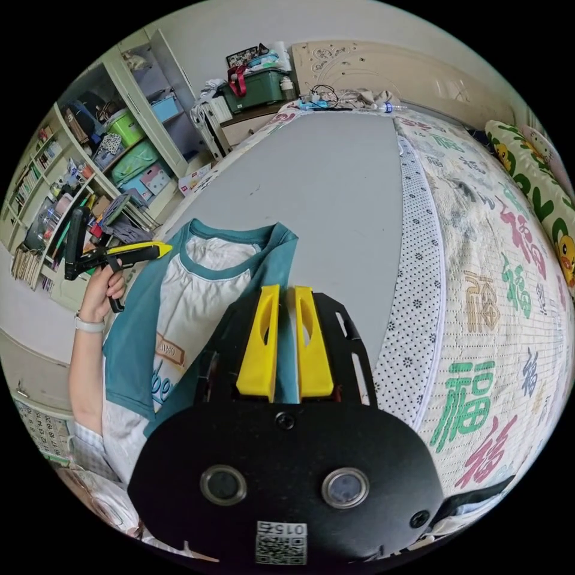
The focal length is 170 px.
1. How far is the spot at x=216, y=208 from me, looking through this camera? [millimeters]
About 338 mm
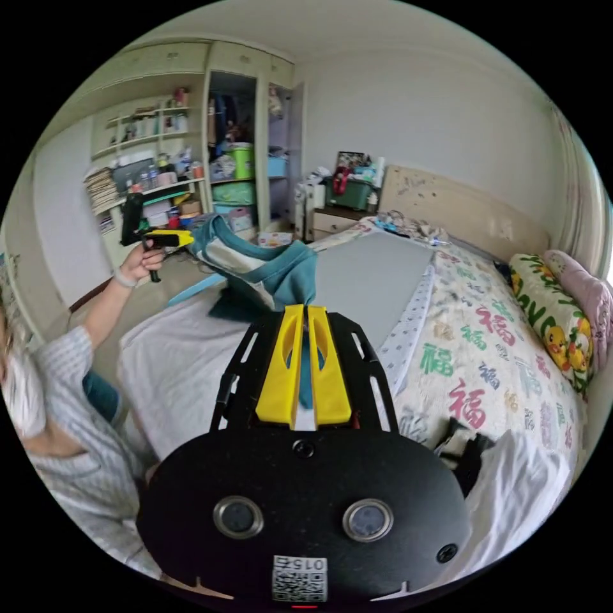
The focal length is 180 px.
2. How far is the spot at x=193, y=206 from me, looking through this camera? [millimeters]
About 1652 mm
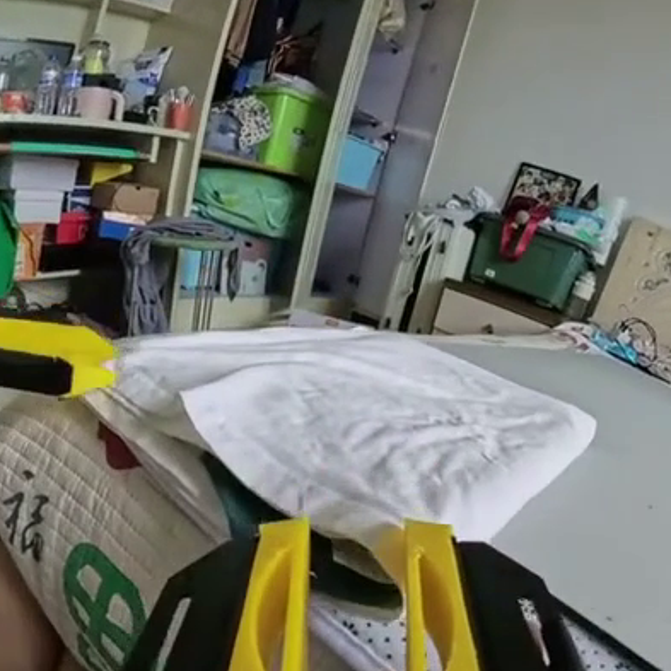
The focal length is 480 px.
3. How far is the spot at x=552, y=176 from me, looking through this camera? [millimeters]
About 2511 mm
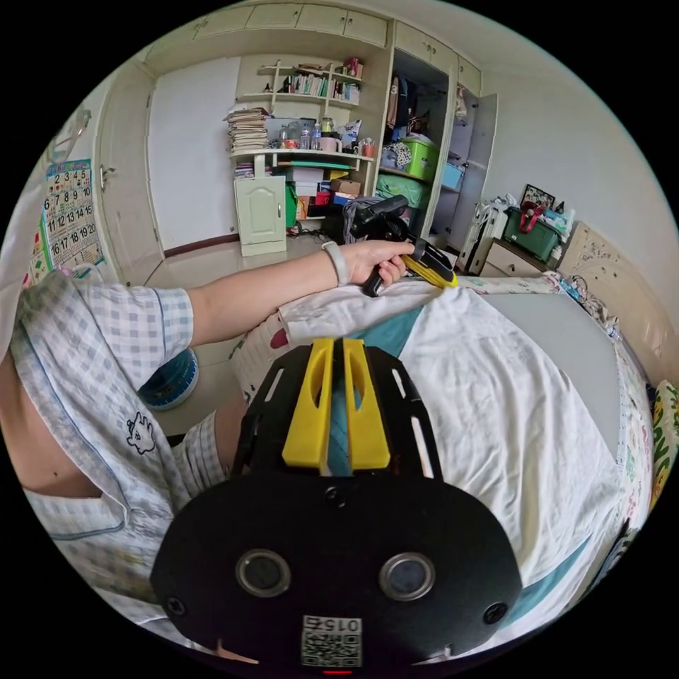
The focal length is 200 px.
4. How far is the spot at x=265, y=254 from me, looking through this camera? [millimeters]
About 1710 mm
